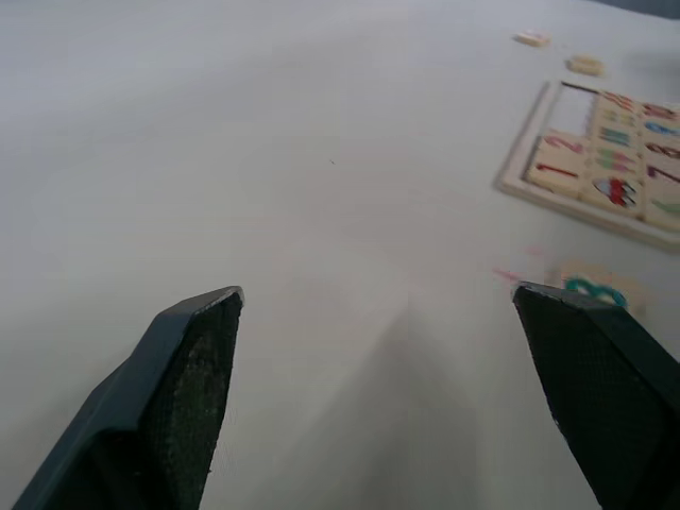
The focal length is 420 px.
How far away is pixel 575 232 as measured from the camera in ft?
0.623

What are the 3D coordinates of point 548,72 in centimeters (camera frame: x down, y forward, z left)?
(-15.9, 36.3, -18.3)

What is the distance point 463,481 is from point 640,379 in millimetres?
58

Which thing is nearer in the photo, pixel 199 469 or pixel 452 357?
pixel 199 469

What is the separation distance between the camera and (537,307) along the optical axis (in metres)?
0.093

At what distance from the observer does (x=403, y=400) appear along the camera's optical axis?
0.119m

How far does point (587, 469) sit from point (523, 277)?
3.82 inches

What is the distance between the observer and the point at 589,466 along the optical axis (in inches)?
2.90

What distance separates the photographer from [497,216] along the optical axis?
0.193 m

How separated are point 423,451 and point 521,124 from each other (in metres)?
0.236

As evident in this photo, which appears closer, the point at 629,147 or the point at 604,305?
the point at 604,305

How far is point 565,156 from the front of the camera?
23.4 cm

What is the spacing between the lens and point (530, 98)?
12.28 inches

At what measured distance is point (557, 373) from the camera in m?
0.084

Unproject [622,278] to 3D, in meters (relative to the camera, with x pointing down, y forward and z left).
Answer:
(0.010, 0.167, -0.114)

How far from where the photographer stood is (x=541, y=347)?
0.091 metres

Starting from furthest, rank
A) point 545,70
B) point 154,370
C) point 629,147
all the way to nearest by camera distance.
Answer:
1. point 545,70
2. point 629,147
3. point 154,370

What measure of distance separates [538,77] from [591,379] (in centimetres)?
35.2

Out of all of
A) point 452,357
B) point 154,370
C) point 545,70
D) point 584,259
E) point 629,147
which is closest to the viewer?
point 154,370

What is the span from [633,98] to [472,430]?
1.154 feet

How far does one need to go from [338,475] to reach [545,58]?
427mm

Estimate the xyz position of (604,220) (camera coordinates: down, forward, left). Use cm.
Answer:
(-1.6, 19.5, -12.5)

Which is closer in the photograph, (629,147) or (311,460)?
(311,460)
